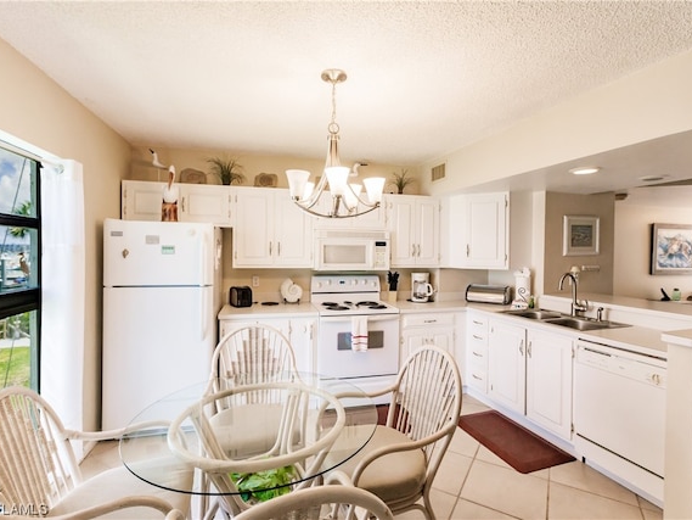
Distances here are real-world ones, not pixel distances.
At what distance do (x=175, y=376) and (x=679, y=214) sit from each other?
7.55 metres

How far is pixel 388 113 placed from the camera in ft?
8.40

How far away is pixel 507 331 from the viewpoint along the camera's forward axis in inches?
119

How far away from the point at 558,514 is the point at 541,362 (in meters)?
1.06

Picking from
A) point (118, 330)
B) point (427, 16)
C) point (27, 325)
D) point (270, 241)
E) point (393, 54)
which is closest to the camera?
point (427, 16)

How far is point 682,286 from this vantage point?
5.54m

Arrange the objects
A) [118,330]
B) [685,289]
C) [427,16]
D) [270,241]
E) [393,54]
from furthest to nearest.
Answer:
[685,289] > [270,241] > [118,330] > [393,54] > [427,16]

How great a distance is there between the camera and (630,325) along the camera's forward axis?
255 cm

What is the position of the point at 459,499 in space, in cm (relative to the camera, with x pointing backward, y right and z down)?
(-203, 68, 143)

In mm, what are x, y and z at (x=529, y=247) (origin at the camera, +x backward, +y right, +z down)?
(-3546, 1934, -129)

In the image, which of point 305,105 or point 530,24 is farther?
point 305,105

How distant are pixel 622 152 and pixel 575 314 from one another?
4.83ft

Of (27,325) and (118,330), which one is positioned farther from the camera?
(118,330)

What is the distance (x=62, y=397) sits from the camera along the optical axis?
86.5 inches

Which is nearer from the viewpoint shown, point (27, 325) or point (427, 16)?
point (427, 16)

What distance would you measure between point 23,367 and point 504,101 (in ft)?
11.5

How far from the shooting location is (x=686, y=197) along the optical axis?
446cm

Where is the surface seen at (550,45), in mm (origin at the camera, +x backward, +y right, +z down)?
(-1658, 1008, -1054)

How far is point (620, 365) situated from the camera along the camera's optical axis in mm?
2093

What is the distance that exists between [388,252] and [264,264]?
1327 mm

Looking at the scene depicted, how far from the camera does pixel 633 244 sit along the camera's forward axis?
17.1ft

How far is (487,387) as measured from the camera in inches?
129

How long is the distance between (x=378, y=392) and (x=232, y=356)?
1.19m
